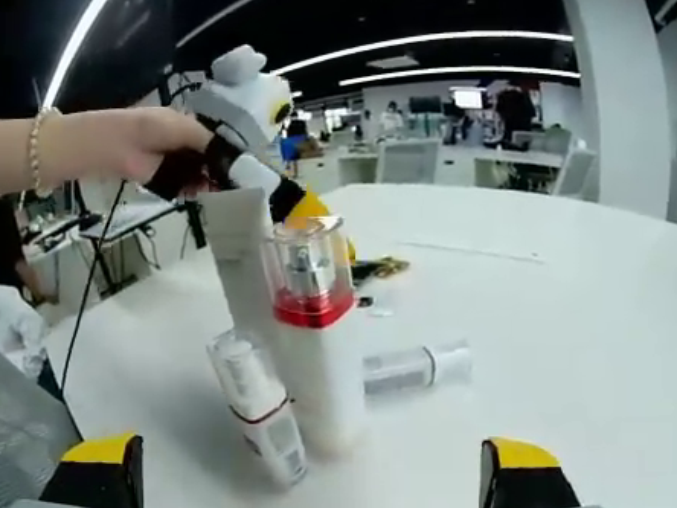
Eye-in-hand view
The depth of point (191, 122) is 21.0 centimetres.
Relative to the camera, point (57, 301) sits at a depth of 134.6 centimetres.
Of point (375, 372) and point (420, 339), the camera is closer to point (375, 372).
